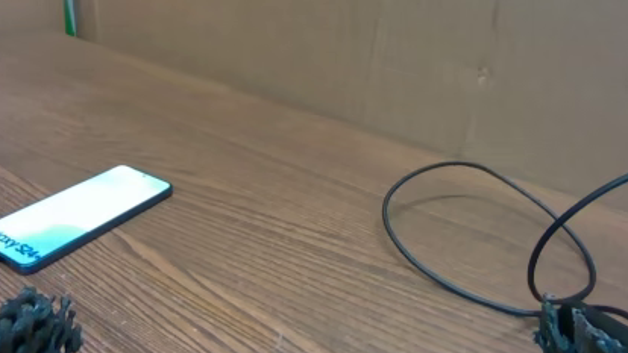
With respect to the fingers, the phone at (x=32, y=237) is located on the left.
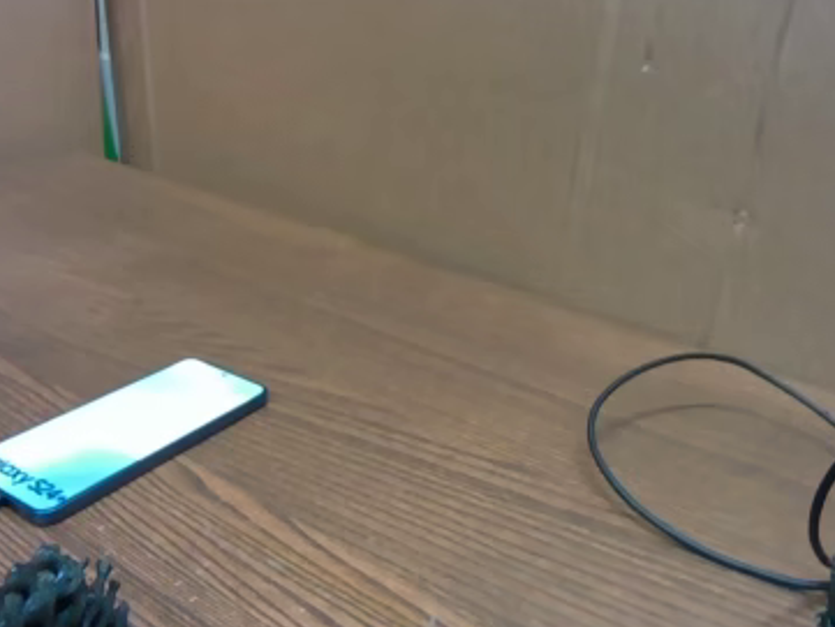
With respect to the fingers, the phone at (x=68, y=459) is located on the left.
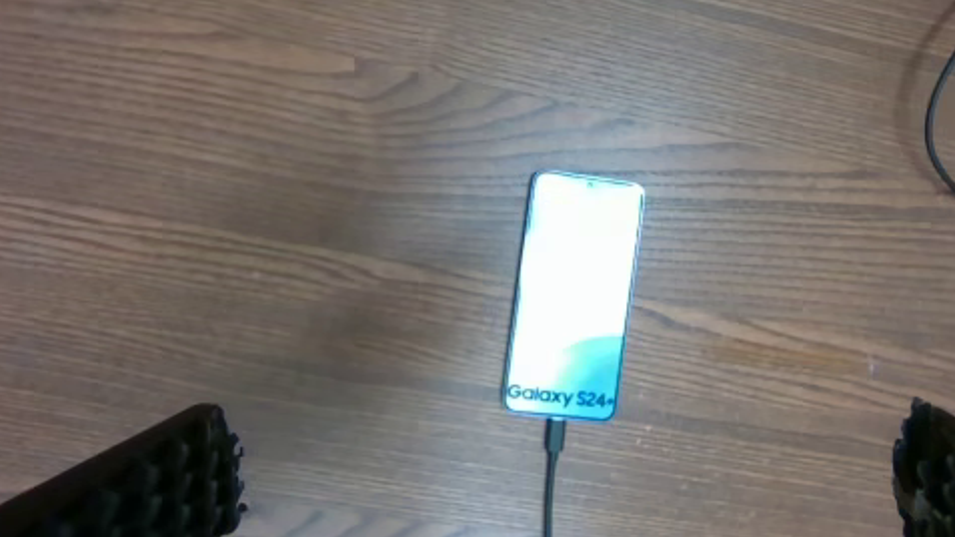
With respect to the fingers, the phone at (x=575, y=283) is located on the right.
